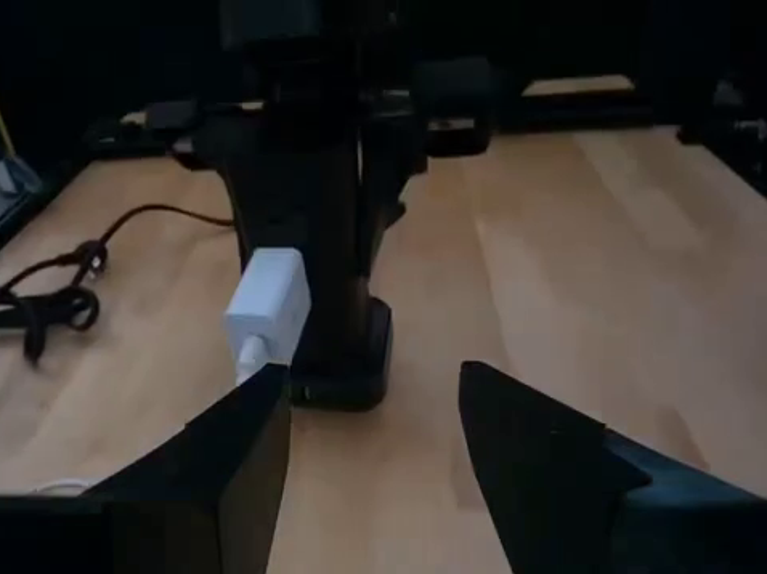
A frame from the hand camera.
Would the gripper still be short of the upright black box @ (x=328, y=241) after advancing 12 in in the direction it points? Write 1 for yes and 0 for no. 0
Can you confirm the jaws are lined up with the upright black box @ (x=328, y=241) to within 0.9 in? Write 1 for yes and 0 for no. 1
